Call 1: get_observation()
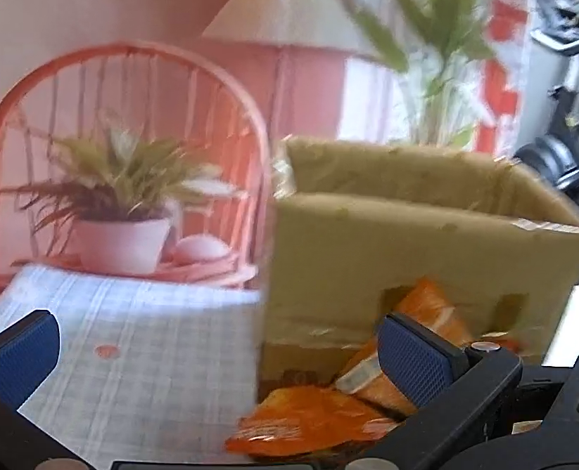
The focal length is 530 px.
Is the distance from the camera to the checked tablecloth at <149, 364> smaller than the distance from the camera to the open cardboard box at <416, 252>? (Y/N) N
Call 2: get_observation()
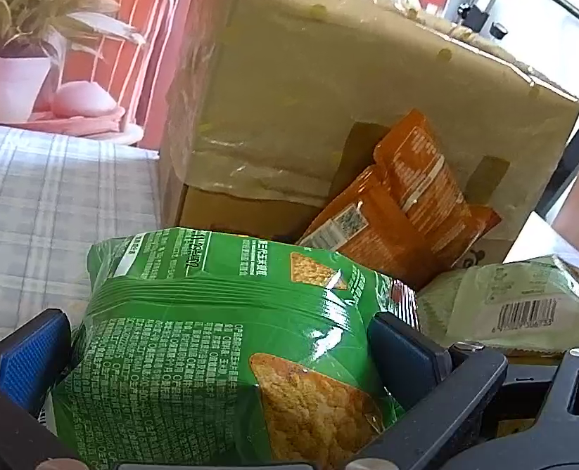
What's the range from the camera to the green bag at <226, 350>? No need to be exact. 5in, roughly.
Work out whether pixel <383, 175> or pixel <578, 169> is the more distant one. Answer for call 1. Pixel <578, 169>, it's more distant.
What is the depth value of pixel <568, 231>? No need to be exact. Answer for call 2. 30in from the camera.
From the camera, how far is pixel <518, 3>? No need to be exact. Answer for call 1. Its depth is about 32in.
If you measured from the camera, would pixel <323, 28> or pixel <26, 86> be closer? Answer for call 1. Pixel <26, 86>, it seems.
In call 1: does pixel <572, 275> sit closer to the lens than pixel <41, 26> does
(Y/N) Y
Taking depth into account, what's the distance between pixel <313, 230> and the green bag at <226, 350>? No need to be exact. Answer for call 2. Close to 8in.
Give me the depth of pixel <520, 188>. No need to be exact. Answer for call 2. Around 16in.
